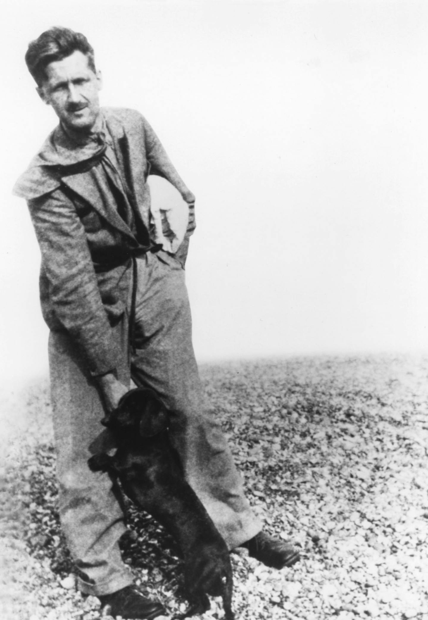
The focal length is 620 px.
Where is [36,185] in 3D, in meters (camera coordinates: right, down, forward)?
(-0.77, -0.54, 2.66)

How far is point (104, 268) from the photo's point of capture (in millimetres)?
2918

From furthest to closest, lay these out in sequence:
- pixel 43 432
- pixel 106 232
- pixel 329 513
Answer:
pixel 43 432 > pixel 329 513 > pixel 106 232

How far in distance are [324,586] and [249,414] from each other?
6.67 ft

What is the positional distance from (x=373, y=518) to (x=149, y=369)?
169 centimetres

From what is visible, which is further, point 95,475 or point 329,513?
point 329,513

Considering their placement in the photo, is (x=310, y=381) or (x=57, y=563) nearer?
(x=57, y=563)

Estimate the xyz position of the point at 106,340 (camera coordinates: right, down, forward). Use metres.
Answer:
(-0.49, 0.14, 2.80)

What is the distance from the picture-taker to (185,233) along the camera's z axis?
312cm

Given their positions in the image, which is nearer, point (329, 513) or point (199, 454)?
point (199, 454)

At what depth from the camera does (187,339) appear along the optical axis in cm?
307

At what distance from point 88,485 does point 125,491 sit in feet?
0.70

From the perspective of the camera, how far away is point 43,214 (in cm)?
269

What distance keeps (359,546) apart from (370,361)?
9.09 ft

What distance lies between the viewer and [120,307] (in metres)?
2.92

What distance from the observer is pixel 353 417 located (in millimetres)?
4934

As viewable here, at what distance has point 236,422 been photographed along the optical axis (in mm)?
4906

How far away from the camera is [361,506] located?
3760 mm

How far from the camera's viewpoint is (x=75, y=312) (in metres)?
2.75

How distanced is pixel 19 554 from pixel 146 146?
7.36ft

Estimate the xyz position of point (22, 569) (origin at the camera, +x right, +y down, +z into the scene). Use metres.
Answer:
(-0.99, 1.34, 3.20)

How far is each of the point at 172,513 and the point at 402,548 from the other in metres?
1.46

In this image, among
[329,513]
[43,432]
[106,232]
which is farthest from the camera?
[43,432]
